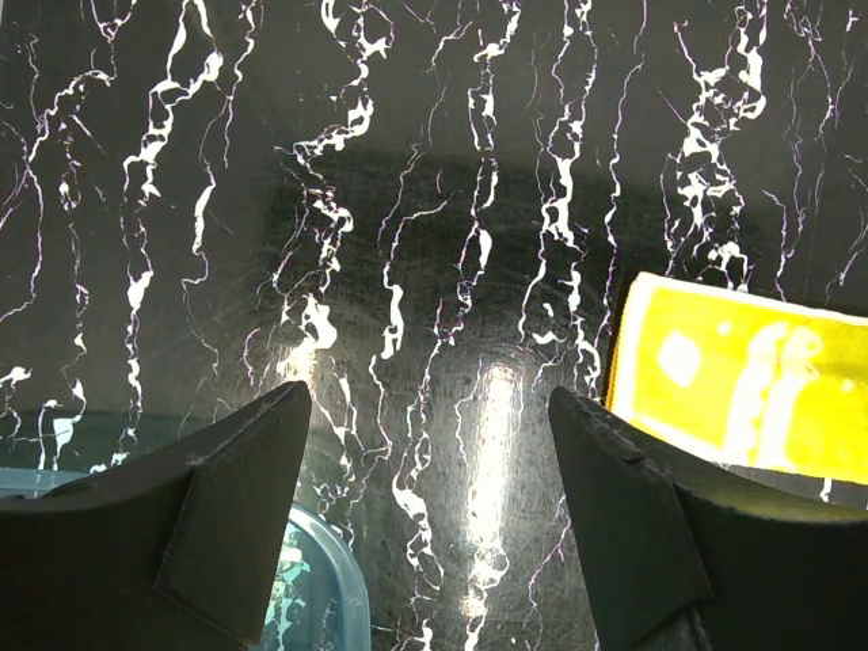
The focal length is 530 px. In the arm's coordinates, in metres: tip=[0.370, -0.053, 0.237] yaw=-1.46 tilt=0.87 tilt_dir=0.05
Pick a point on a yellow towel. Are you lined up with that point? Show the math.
Yellow towel: at (749, 380)
Spot straight below the gripper: (408, 359)
Offset right in the picture ≈ 0.250 m
Offset up in the picture ≈ -0.013 m
Picture right, in the arm's axes = (cos(yaw), sin(yaw)) = (cos(-1.46), sin(-1.46)) = (0.111, -0.994)
Picture up, in the arm's axes = (-sin(yaw), cos(yaw)) = (0.994, 0.111)
Move = offset right · picture right + offset up · picture up = 0.250 · (0.111, -0.994) + (-0.013) · (0.994, 0.111) = (0.015, -0.250) m
New position = tip + move = (0.370, -0.053) + (0.015, -0.250) = (0.385, -0.303) m
Distance to move = √(0.015² + (-0.250)²) = 0.250 m
Lined up (within 0.02 m)? 0.250 ≥ 0.02, so no
